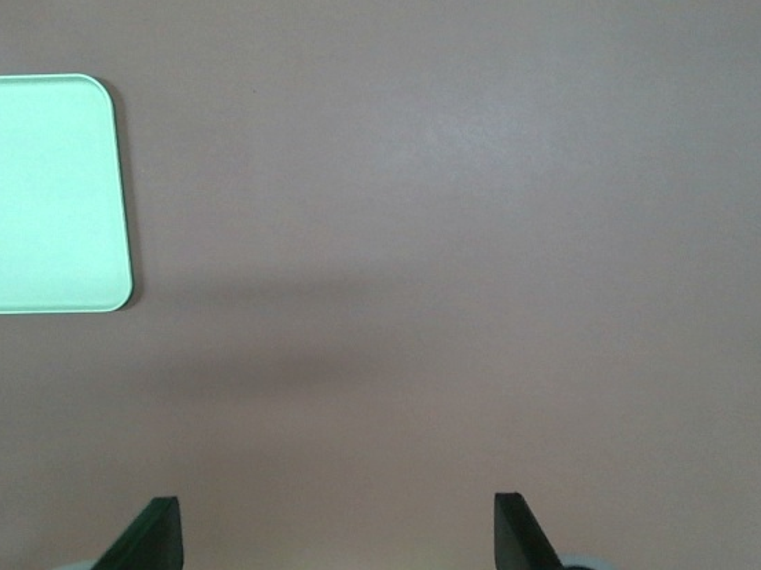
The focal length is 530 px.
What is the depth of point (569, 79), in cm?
57.2
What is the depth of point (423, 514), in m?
0.689
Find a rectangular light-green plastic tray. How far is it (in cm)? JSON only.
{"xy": [29, 237], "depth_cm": 62.3}
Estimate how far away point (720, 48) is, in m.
0.562
